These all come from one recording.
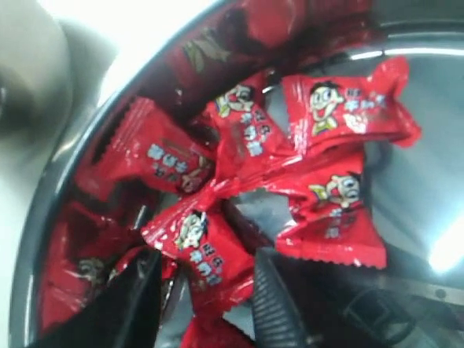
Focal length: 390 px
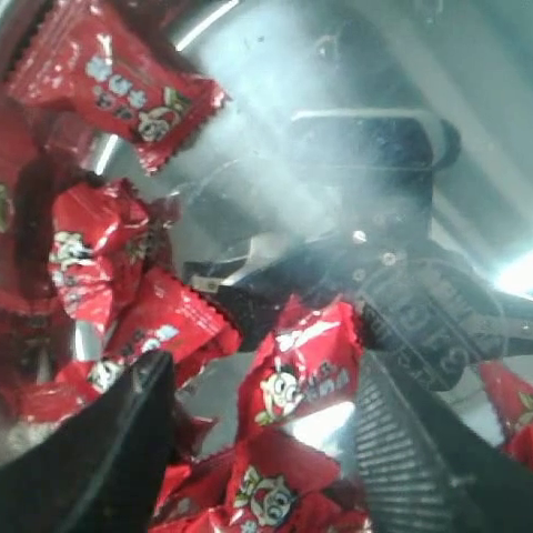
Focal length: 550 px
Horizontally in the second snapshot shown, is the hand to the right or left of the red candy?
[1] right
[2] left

[1] right

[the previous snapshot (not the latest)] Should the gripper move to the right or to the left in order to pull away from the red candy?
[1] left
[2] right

[1] left

